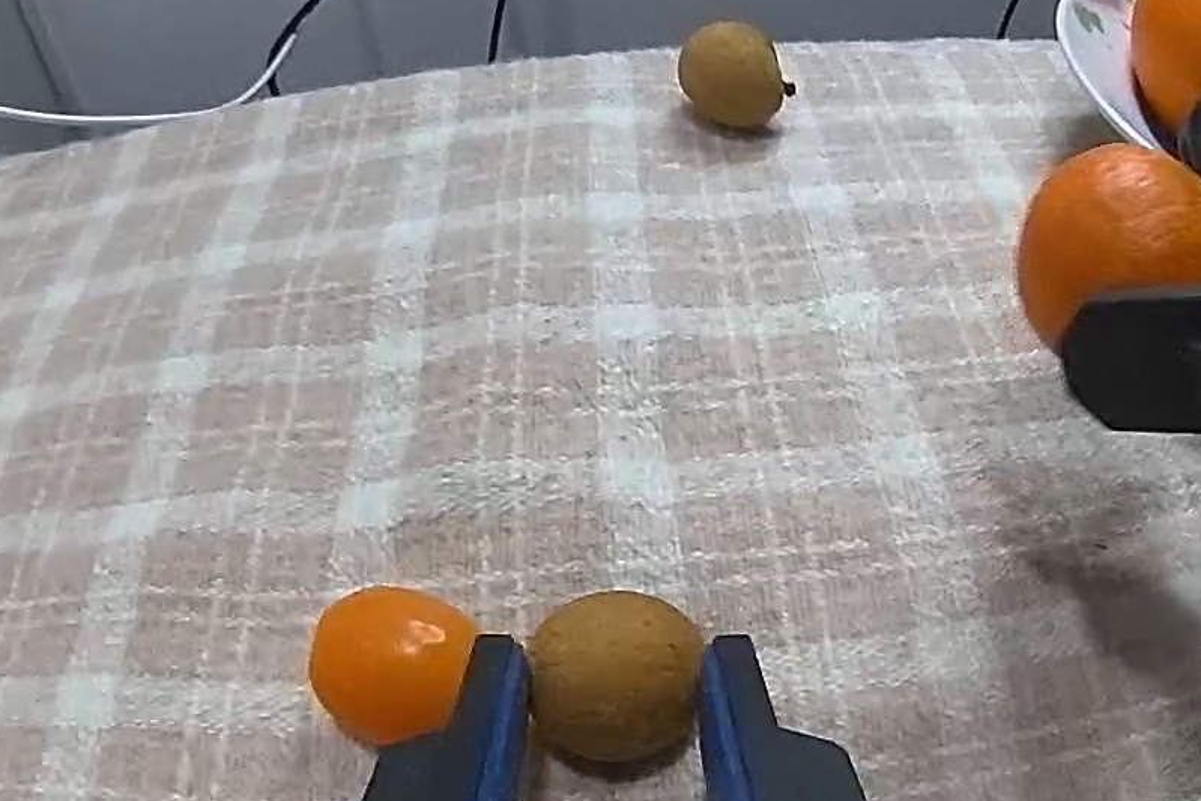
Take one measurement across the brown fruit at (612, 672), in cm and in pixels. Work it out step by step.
Real size ≈ 2.4 cm
Endpoints: (602, 763), (621, 591)
Size in the image = √((621 - 602)² + (763 - 591)²) = 173 px
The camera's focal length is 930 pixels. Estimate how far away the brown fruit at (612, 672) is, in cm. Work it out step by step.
Depth = focal length · real size / size in the image = 930 · 2.4 / 173 = 12.9 cm
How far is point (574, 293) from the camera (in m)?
0.193
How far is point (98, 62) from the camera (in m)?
0.382
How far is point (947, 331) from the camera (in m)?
0.182
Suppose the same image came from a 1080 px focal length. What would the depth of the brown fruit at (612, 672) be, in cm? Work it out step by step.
Depth = focal length · real size / size in the image = 1080 · 2.4 / 173 = 15.0 cm
